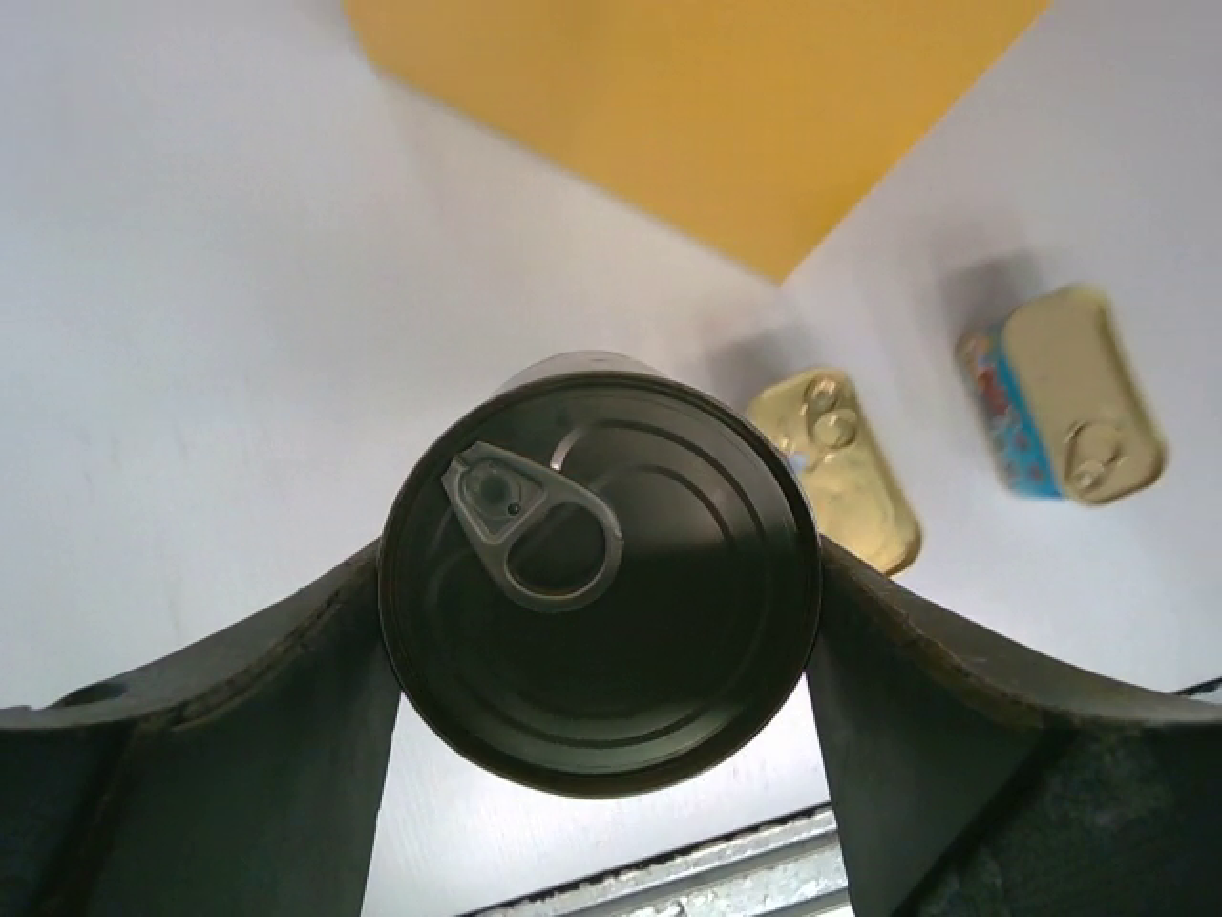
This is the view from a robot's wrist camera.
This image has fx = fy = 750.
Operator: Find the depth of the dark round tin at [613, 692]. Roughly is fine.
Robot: I'd estimate 0.13 m.
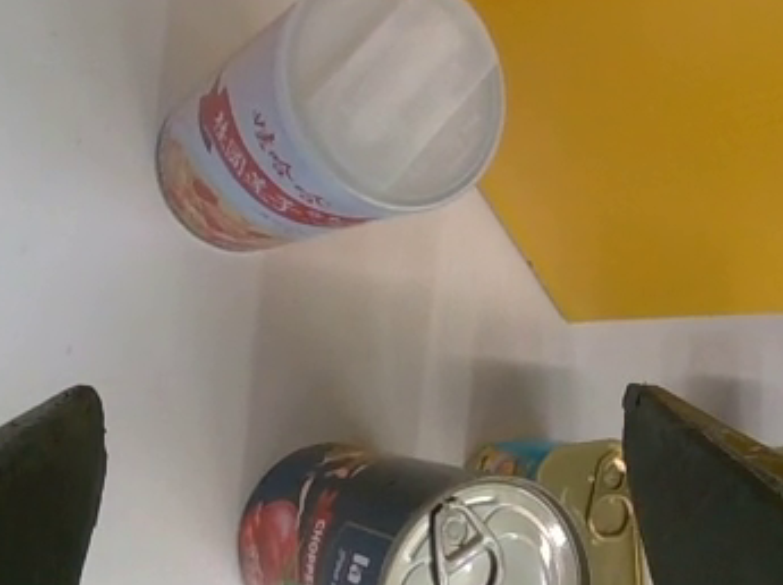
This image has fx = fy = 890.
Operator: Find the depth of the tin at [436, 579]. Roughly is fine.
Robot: I'd estimate 0.24 m.
